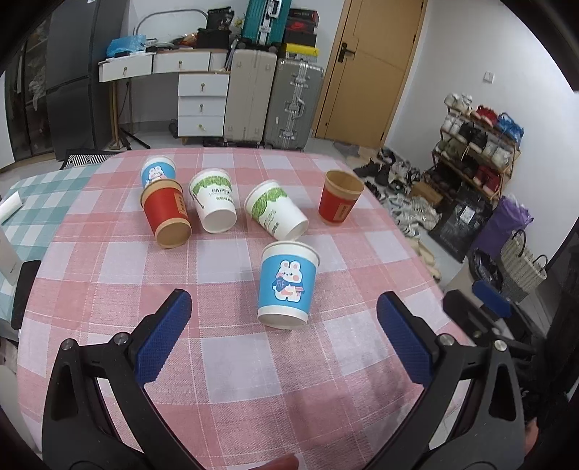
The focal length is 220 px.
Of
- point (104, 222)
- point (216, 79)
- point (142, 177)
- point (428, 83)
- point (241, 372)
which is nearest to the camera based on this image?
point (241, 372)

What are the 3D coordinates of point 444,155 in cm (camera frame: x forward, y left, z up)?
(139.8, -131.4, 59.0)

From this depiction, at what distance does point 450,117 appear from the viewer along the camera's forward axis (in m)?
1.285

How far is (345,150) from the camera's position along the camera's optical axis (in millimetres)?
2137

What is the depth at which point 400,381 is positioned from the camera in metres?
0.205

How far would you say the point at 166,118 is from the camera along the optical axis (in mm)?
1670

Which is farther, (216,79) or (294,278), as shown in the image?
(216,79)

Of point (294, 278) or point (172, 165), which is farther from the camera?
point (172, 165)

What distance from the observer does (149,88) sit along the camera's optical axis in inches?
55.32

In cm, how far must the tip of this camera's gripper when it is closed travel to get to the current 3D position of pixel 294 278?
10.1

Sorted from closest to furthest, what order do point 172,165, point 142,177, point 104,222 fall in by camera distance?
1. point 104,222
2. point 142,177
3. point 172,165

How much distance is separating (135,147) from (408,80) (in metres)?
2.921

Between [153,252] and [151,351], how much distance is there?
254 mm

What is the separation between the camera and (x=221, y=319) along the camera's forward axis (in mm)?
237

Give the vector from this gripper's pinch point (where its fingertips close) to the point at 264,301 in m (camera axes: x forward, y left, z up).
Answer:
(0.089, 0.019, -0.041)

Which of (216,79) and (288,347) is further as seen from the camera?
(216,79)

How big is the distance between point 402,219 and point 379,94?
5.686 feet

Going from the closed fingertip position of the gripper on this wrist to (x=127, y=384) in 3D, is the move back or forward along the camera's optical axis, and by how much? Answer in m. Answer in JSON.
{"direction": "back", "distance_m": 0.088}

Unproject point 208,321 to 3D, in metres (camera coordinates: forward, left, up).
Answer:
(0.231, 0.087, -0.109)

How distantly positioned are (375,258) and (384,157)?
2141 millimetres

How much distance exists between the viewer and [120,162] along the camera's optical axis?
43.6cm

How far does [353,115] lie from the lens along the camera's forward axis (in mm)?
2128

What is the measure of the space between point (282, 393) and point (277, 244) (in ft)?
0.553

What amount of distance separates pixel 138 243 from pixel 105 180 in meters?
0.238

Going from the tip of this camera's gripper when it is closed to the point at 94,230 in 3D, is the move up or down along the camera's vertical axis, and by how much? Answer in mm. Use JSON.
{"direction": "up", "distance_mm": 30}

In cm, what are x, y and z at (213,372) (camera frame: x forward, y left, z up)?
(18.8, 7.3, -15.1)

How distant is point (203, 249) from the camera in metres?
0.306
